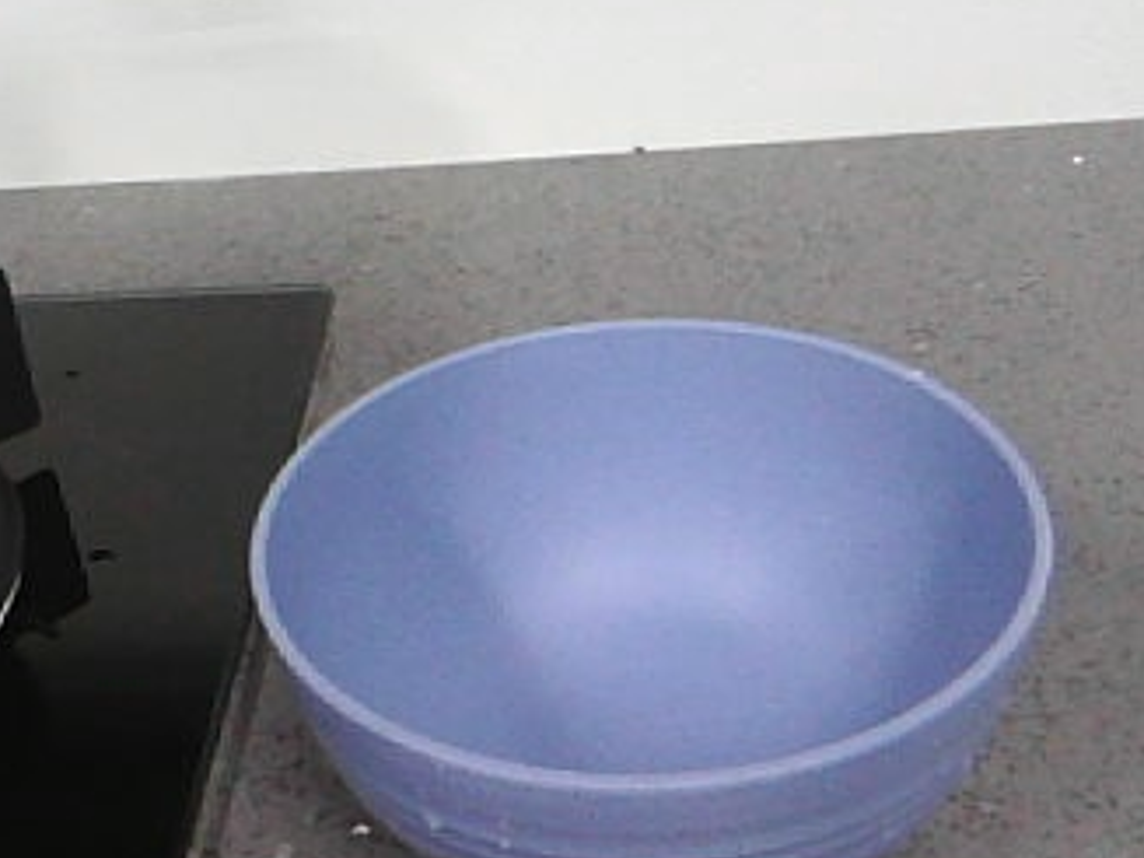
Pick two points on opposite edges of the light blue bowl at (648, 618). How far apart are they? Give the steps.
True size ≈ 13.6 cm
Opposite edges: (267, 625), (1037, 625)
Apparent size = 1037 - 267 = 770 px
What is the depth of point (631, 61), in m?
0.61
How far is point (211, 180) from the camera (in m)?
0.65
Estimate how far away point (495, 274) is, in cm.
56.6
